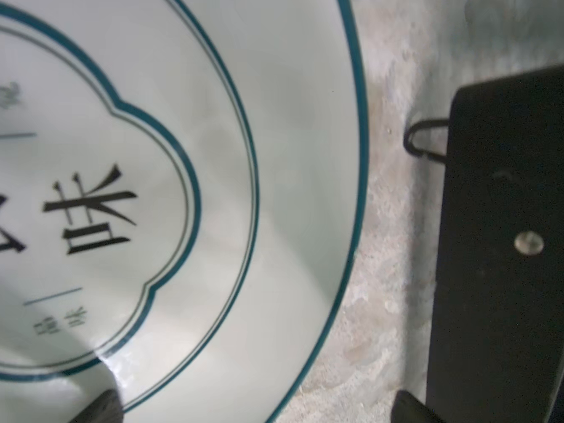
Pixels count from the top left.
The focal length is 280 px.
<question>How far is the cream doodled plate seen at 113,150 laterally from where the fingertips are (millimeters)? Answer in JSON. Count right as positive.</question>
<answer>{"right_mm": -43}</answer>
<question>fingertips to the cream doodled plate seen at 113,150, forward component along the gripper's pointing direction only (millimeters)? Answer in JSON.</question>
<answer>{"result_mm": 29}</answer>
<question>Before grasping, in my camera's picture, do I need to go up or down to point straight at the cream doodled plate seen at 113,150? Answer in JSON.</question>
<answer>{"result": "up"}</answer>
